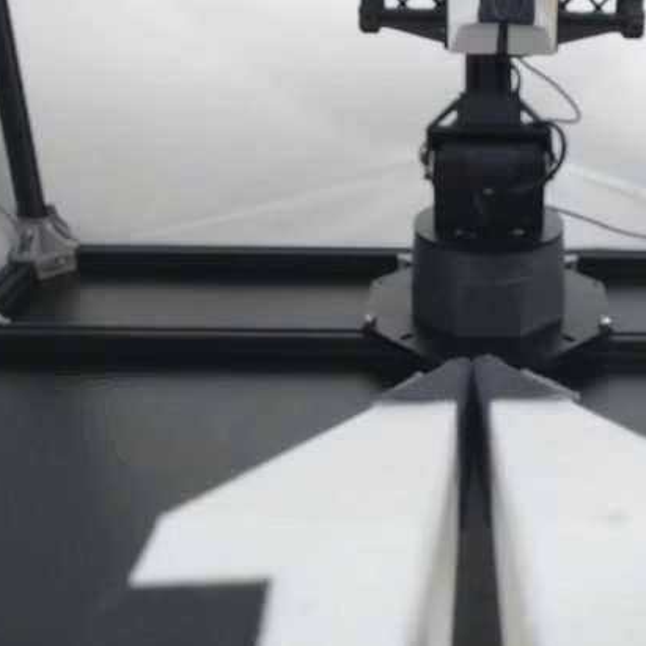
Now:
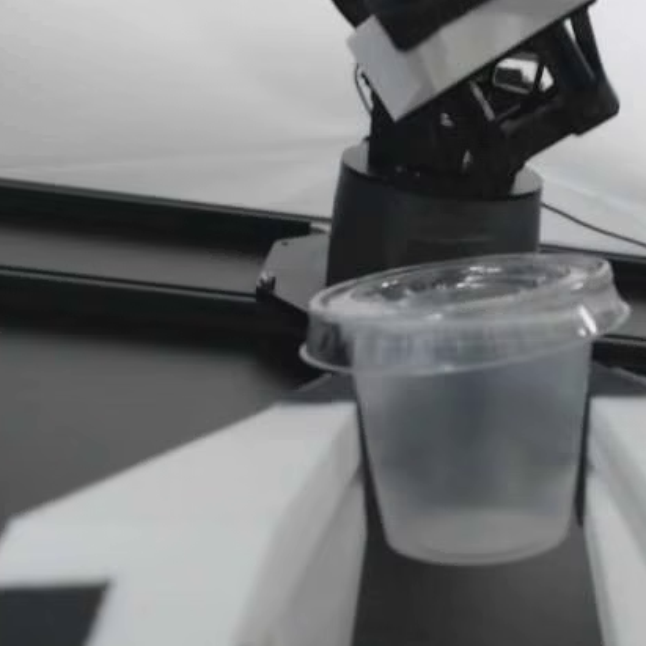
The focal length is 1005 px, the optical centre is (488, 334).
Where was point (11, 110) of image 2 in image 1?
[164, 183]
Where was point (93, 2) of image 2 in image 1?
[215, 94]
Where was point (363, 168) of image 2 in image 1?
[432, 234]
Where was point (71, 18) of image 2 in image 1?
[200, 108]
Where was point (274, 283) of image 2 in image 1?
[375, 322]
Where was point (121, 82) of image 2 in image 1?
[243, 150]
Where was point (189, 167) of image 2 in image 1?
[301, 207]
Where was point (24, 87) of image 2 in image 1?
[172, 164]
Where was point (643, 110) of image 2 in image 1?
out of view
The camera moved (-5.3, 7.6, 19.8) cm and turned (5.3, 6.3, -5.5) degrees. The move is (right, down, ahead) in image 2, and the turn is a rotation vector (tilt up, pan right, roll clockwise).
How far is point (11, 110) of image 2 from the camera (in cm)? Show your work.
Match in image 1: (164, 183)
Lens distortion: small
Corrected for the turn = (164, 183) rotated by (-5.3, -6.3, 5.5) degrees = (54, 236)
Parallax in y = 236 − 110 = 126 px
Pixels from centre = 236 − 334 = -98 px
Depth = (focal length × move down − pixels from centre × move ahead) ÷ parallax = (1005 × 7.6 − (-98) × 19.8) ÷ 126 = (7638 − (-1940.4)) ÷ 126 = 9578.4 ÷ 126 = 76.0 cm
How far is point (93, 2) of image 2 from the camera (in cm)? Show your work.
Match in image 1: (215, 94)
Lens distortion: small
Corrected for the turn = (215, 94) rotated by (-5.3, -6.3, 5.5) degrees = (119, 153)
Parallax in y = 153 − 2 = 151 px
Pixels from centre = 153 − 334 = -181 px
Depth = (focal length × move down − pixels from centre × move ahead) ÷ parallax = (1005 × 7.6 − (-181) × 19.8) ÷ 151 = (7638 − (-3583.8)) ÷ 151 = 11221.8 ÷ 151 = 74.3 cm
